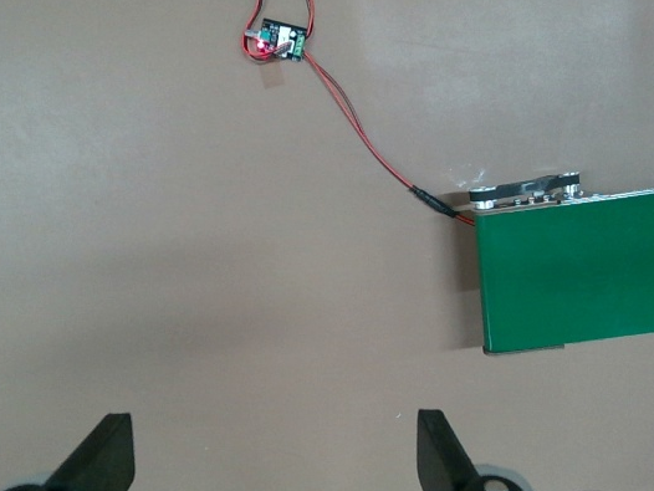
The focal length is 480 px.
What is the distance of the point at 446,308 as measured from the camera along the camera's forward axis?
1.909ft

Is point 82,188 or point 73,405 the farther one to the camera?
point 73,405

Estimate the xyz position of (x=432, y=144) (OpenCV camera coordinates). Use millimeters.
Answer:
(117, -113, 544)

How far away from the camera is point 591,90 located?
53.4 centimetres

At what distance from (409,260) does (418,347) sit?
0.110 meters

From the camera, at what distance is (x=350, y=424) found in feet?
2.003

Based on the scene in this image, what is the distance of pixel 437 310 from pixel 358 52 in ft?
1.014

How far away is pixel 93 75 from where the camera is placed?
0.524 m

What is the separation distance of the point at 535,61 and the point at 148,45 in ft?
1.390

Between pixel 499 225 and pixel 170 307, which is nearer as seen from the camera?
pixel 499 225

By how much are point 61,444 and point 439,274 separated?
531mm

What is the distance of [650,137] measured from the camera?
0.544 meters

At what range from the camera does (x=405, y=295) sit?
57.8 centimetres

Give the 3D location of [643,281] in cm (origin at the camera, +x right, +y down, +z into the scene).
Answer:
(32.3, 3.7, 50.2)

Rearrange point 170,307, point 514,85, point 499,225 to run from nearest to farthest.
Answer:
point 499,225, point 514,85, point 170,307

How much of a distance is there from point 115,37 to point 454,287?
47.9 centimetres

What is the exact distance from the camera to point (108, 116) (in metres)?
0.533

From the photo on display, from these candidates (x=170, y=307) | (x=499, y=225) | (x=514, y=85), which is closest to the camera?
(x=499, y=225)

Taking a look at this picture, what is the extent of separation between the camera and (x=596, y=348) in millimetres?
593

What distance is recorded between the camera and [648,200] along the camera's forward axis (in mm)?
489

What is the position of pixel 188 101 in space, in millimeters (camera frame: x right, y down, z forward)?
(-156, -162, 531)

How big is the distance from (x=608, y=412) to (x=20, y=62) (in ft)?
2.661

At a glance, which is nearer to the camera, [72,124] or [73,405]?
[72,124]
